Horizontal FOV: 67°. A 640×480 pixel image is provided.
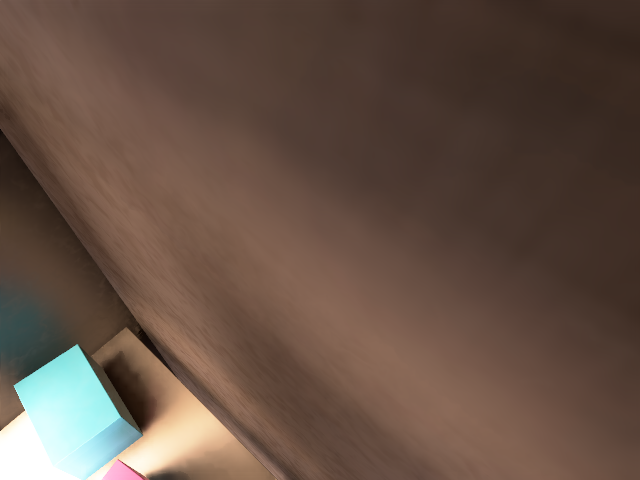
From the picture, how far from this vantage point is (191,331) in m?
0.756

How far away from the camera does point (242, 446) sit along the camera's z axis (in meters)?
1.114

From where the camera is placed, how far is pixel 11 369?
1.071 metres

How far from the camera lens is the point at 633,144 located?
109mm

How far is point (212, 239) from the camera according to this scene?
0.374 meters

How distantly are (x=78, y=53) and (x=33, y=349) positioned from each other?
0.988 metres

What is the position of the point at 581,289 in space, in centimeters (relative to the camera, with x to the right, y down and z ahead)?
(8.0, 1.5, 14.7)

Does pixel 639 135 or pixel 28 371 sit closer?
pixel 639 135

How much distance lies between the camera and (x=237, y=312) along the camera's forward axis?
0.469 m

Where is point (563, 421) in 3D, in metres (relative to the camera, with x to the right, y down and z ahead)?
(0.102, 0.076, 0.200)

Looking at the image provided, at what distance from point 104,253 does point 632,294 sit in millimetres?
889

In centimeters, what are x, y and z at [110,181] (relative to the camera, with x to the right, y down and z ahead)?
(-21.2, -5.9, 48.5)

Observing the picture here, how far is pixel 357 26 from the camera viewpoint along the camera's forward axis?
142mm

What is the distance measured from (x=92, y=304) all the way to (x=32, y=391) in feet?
0.726

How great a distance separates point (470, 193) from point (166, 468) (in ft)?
3.764

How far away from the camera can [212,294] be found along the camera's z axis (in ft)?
1.619

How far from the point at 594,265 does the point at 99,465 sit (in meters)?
1.210

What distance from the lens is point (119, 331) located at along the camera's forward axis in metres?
1.291

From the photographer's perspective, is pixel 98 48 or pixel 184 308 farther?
pixel 184 308

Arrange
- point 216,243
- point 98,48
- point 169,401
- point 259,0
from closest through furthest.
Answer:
point 259,0
point 98,48
point 216,243
point 169,401

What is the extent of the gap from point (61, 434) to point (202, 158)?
3.147 ft

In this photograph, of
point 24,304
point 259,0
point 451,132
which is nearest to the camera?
point 451,132

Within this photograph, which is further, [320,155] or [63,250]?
[63,250]
